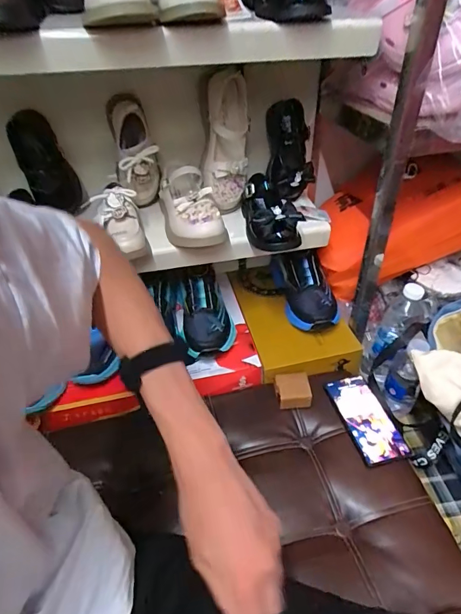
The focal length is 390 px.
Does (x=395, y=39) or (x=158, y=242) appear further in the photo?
(x=158, y=242)

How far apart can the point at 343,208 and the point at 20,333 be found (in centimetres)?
73.2

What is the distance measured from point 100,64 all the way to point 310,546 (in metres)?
0.669

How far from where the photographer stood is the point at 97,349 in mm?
692

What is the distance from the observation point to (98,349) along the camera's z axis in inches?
27.21

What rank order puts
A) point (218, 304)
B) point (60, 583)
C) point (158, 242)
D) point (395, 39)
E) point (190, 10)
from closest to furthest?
point (60, 583) < point (190, 10) < point (395, 39) < point (158, 242) < point (218, 304)

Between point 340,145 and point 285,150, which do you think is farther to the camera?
point 340,145

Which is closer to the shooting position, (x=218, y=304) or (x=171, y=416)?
(x=171, y=416)

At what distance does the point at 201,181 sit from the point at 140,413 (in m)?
0.427

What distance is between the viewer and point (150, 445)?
0.641 meters

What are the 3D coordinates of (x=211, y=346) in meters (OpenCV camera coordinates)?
(-0.035, 0.071, 0.712)

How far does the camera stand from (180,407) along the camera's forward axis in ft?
1.155

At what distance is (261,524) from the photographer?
326mm

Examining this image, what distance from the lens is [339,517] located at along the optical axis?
0.565 metres

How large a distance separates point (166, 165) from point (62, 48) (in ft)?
0.937

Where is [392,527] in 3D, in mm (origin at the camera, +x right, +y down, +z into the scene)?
(224, 304, 541)

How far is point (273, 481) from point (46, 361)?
45.4 cm

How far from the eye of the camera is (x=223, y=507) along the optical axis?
1.048 feet

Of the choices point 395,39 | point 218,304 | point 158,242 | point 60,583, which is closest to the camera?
point 60,583

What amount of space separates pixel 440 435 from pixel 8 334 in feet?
2.097

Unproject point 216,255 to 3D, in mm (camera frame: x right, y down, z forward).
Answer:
(-24, -87, 669)

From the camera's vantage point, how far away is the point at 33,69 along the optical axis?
45.8cm

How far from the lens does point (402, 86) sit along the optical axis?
0.514 meters
